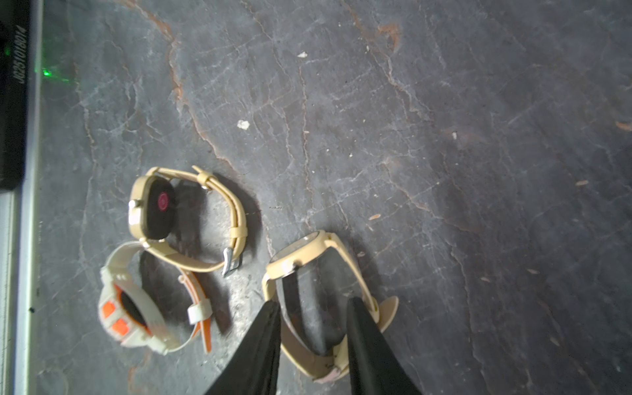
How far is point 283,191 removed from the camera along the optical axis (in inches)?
5.45

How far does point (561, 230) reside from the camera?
12.0cm

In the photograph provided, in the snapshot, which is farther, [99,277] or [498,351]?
[99,277]

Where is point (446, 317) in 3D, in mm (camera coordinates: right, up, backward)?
(73, -63, -120)

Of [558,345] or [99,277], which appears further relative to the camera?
[99,277]

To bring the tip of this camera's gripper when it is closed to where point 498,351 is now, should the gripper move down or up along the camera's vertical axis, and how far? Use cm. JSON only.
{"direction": "down", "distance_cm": 2.7}

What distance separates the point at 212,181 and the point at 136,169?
6.9 centimetres

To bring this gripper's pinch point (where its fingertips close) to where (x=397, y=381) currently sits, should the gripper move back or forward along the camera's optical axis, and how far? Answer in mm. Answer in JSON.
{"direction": "back", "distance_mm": 36}

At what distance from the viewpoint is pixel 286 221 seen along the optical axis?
13.6cm

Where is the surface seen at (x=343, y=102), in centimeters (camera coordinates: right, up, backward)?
(2.1, 5.4, -14.2)

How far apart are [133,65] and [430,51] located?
0.682 ft

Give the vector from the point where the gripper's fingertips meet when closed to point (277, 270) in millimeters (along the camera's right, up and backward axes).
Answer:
(-16, 18, -4)

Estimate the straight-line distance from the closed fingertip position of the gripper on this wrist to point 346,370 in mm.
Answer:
38

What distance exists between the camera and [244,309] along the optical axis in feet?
0.432

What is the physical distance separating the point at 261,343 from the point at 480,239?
0.125 meters

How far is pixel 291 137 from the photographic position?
0.468 feet

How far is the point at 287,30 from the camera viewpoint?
0.153 metres

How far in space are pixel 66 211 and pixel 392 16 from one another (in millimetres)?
253

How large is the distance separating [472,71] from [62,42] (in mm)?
299

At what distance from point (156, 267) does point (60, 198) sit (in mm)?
88

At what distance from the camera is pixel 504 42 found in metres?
0.136

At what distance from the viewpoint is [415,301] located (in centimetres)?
12.3

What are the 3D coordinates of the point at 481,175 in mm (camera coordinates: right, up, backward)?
(99, 9, -128)

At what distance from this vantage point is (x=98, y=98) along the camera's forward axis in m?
0.162
